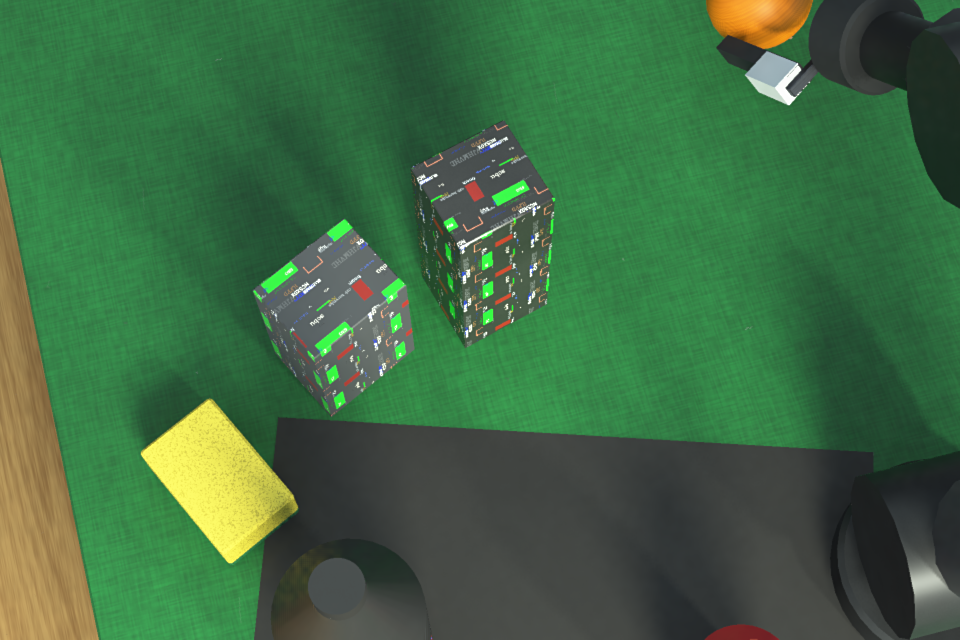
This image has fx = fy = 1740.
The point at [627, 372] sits 4.2 ft from the camera.
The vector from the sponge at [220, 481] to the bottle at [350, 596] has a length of 1.1 ft.
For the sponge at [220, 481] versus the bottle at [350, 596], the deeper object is the sponge.
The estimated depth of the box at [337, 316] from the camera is 3.8 ft.
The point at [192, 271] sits 4.3 ft from the camera.
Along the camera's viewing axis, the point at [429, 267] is 4.1 ft out.
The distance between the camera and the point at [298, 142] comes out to 4.4 ft.
